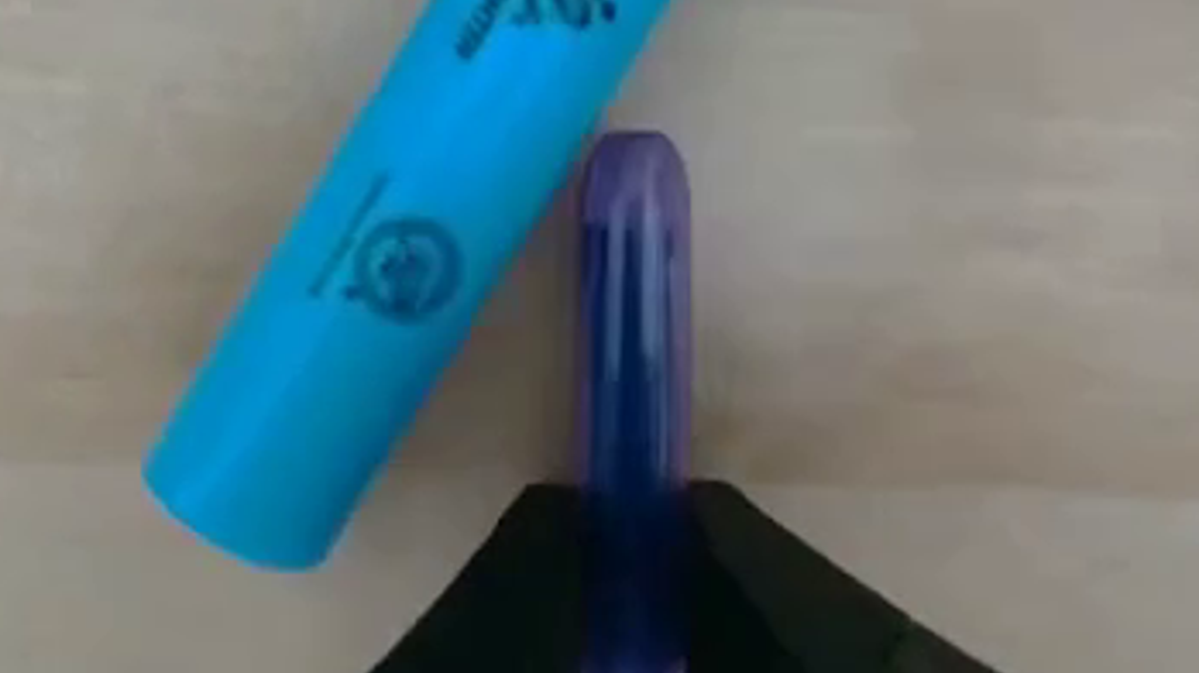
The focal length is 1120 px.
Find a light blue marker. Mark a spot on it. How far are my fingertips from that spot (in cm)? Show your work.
Where the fingertips would meet: at (638, 546), depth ~ 11.0 cm
Light blue marker: at (444, 173), depth ~ 8.8 cm
Ahead = object depth - fingertip depth = 8.8 - 11.0 = -2.2 cm
Right of the fingertips ~ -1.7 cm
Down from the fingertips ~ -3.3 cm
Straight-line distance = sqrt(ahead**2 + right**2 + down**2) = sqrt((-2.2)**2 + (-1.7)**2 + (-3.3)**2) = 4.3 cm
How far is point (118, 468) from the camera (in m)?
0.109
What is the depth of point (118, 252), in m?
0.106
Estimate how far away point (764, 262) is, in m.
0.110
